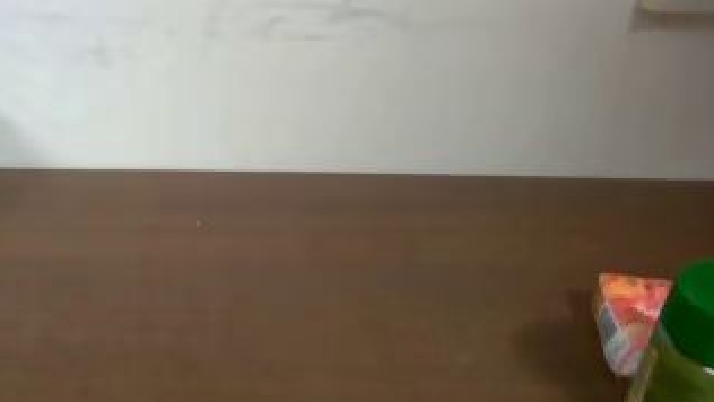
In terms of distance to the camera, between the spot at 227,32 and the spot at 453,299 the larger belongs to the spot at 227,32.
Looking through the camera, the spot at 683,391 is about 339 millimetres away.
From the lens, the spot at 195,77 is about 598 millimetres away.
From the lens, the spot at 523,184 is about 670 millimetres away.
The camera sees the spot at 523,145 at a depth of 669 millimetres.
The spot at 699,145 lies at roughly 693 millimetres from the camera.
The 3D distance between the spot at 523,184 and the spot at 683,391 comes to 344 millimetres.
